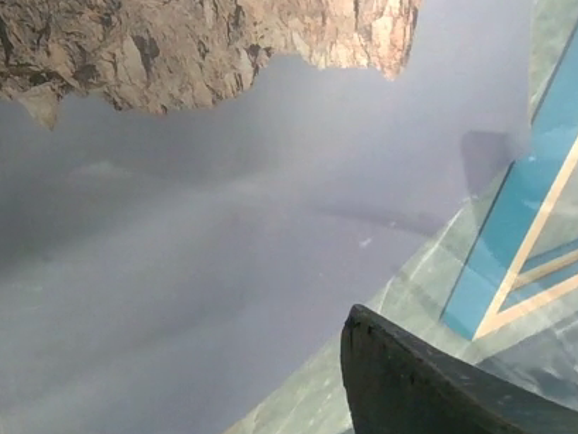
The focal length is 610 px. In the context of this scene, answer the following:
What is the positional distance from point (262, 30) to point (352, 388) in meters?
0.091

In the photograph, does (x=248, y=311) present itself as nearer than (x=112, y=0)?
No

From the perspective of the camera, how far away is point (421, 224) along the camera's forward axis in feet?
0.928

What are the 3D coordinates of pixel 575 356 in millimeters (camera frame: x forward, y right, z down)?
(644, 277, 138)

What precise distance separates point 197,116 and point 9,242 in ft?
0.188

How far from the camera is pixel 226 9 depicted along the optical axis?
14.9 centimetres

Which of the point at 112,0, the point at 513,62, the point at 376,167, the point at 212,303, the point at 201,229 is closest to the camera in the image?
the point at 112,0

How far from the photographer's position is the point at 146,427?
0.215 m

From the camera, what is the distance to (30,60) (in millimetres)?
121

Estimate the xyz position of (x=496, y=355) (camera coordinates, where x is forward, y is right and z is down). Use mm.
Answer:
(478, 151, 103)

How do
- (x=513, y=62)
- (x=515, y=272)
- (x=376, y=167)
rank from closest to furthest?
1. (x=376, y=167)
2. (x=513, y=62)
3. (x=515, y=272)

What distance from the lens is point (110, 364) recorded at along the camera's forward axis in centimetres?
18.4

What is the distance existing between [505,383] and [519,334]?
41.6 cm

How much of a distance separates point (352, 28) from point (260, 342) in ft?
0.397

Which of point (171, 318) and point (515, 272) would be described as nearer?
point (171, 318)

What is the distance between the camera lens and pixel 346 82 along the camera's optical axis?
0.194 m

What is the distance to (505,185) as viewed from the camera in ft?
1.057

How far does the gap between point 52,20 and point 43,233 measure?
0.169ft

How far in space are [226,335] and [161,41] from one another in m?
0.116

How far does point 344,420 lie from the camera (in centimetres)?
34.5

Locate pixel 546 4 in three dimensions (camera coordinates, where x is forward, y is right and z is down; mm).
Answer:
(262, 99, -83)

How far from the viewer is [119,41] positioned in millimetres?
133
